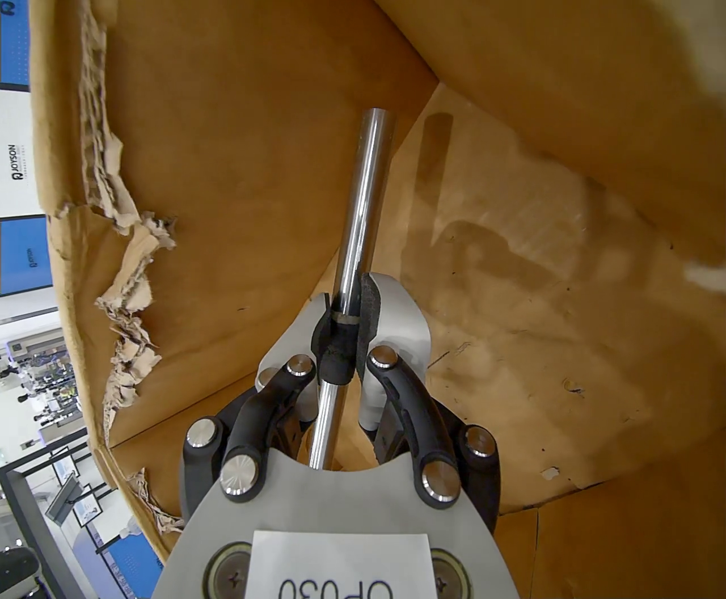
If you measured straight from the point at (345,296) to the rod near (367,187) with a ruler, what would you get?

approximately 14.7cm

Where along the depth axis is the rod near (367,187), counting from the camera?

approximately 34.8cm

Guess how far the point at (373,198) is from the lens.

approximately 35.2cm

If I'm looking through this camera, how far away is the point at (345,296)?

approximately 37.5cm

